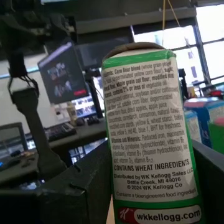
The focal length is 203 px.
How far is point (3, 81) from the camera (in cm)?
306.0
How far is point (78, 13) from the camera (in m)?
3.316
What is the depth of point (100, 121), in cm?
138.5
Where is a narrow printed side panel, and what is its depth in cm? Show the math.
Pixel: (147, 155)
Edge pixels: (109, 138), (186, 131)
Span in pixels = √((186 - 109)² + (138 - 131)²) = 77 px
Actual span ≈ 3.3 cm
Depth = focal length · actual span / span in pixels = 203 · 3.3 / 77 = 8.7 cm
